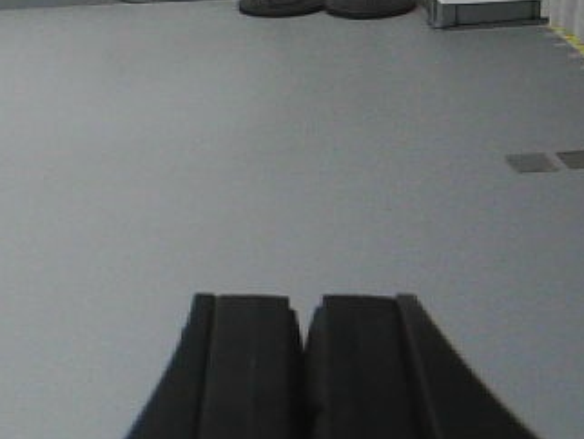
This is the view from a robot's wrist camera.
Input: Work out how far the point at (x=345, y=97) is from the camera's viewpoint.
Output: approx. 2.81 meters
Input: How far does the point at (x=204, y=113) lie from the point of view of this shot?
Output: approx. 2.75 meters
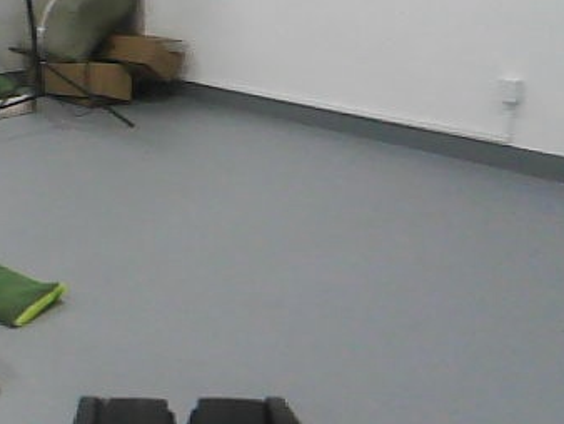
Input: Work out how far the point at (x=406, y=207) is from the camera's viewpoint.
Output: approx. 2.88 meters
Input: How far does the point at (x=406, y=85) lie from the point of view of this shot?
Output: approx. 3.54 meters
